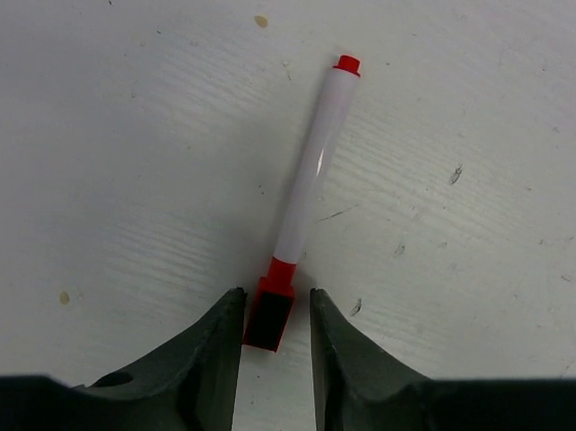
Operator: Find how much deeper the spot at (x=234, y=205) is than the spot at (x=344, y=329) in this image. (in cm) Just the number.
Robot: 3.9
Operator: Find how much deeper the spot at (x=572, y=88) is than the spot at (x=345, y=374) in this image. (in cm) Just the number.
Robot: 6.7
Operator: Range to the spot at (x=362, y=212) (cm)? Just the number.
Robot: 14.9
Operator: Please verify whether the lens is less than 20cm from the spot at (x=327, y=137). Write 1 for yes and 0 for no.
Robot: 1
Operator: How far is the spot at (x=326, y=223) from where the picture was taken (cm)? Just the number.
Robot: 15.0
